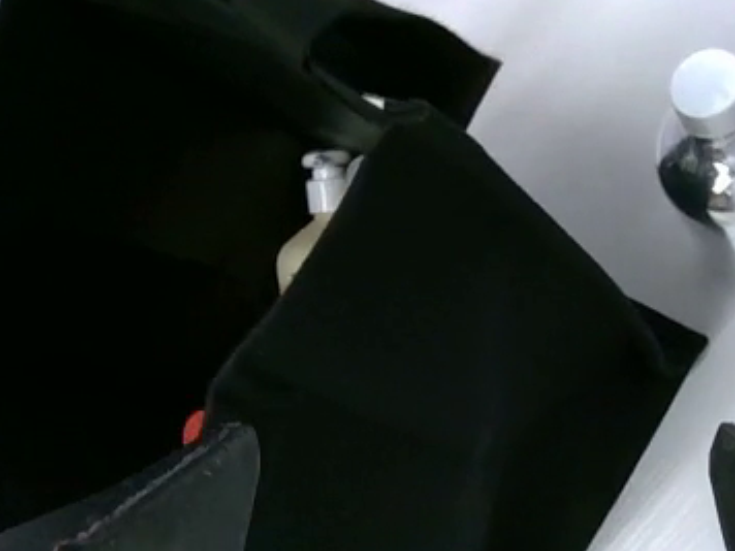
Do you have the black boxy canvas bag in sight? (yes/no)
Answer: Yes.
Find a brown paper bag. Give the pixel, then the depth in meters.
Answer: Not in the image.
